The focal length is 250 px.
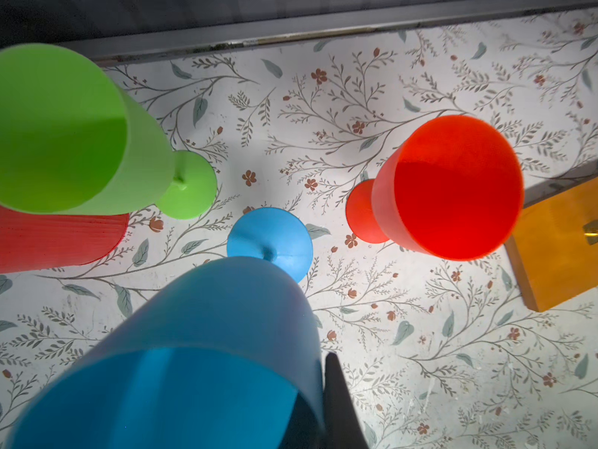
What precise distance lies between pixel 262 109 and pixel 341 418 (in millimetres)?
308

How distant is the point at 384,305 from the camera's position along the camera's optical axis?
0.998ft

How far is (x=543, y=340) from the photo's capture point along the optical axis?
0.991 feet

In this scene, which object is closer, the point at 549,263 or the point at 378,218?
the point at 378,218

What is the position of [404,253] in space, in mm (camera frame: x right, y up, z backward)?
(134, -34, -306)

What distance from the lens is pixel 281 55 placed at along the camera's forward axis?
312mm

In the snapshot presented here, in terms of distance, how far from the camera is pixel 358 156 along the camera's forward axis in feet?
1.014

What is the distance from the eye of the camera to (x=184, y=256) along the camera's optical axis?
0.306 meters

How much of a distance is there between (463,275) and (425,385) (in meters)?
0.138

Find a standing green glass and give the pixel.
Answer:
(60,128)

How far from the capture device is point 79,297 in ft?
1.002

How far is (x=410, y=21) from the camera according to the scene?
0.318 meters

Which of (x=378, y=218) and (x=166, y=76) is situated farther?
(x=166, y=76)

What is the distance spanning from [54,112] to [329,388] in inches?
8.63

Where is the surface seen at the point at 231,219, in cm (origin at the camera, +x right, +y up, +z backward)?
(-7.8, 0.6, -30.7)

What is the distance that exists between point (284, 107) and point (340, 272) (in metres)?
0.201

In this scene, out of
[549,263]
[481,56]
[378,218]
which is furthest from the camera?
[481,56]

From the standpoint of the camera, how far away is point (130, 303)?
30.5 centimetres
